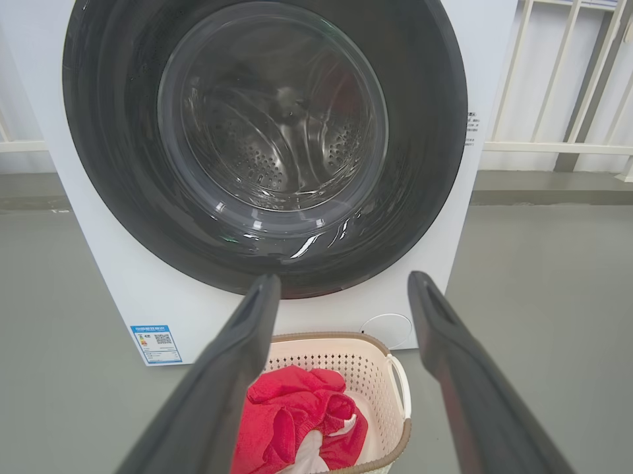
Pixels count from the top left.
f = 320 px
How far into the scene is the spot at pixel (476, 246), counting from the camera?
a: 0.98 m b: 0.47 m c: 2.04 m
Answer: a
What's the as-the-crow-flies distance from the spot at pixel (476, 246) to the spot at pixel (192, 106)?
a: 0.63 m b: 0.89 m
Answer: b
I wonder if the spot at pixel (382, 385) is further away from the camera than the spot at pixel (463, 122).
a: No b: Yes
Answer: b
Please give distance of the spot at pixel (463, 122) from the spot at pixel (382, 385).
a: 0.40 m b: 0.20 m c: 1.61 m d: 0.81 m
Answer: a
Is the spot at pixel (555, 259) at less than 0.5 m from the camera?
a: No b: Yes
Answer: a
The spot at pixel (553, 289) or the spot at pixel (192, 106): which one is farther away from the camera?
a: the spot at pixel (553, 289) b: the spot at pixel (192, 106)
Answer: a
